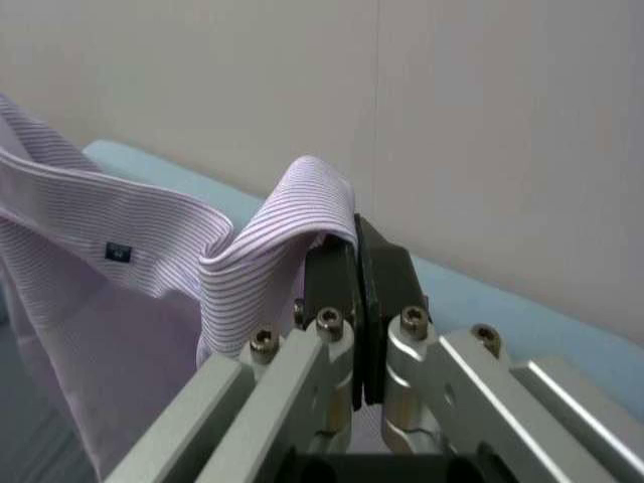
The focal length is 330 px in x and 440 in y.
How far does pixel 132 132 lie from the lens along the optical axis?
49.38 inches

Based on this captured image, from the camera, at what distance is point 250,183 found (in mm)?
992

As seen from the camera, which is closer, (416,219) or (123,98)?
(416,219)

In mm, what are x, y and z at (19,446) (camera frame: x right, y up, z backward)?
(-752, -383, -809)

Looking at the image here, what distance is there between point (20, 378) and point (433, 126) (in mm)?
1231

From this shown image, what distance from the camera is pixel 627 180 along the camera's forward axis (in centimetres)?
49.8

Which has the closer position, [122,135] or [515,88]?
[515,88]

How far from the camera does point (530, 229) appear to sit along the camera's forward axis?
1.967 feet

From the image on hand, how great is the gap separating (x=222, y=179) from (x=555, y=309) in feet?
3.01

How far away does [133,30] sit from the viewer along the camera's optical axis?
3.371 feet

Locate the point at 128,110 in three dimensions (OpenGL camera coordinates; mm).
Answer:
(-715, 371, -1210)

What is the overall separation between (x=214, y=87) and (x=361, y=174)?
0.48 metres

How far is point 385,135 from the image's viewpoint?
2.275ft

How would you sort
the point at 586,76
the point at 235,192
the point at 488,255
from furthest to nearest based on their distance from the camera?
the point at 235,192 > the point at 488,255 > the point at 586,76

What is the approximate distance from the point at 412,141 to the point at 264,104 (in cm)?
39.7

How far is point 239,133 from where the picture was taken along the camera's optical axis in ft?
3.06

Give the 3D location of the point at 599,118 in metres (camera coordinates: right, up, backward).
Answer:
(0.426, 0.142, -0.491)

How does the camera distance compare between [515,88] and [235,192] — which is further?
[235,192]

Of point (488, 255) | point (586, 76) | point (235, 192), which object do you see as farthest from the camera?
point (235, 192)

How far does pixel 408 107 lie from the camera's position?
646 millimetres

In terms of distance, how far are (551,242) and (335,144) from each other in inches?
18.13

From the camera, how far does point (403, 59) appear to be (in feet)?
2.03

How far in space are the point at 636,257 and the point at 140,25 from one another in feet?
4.21
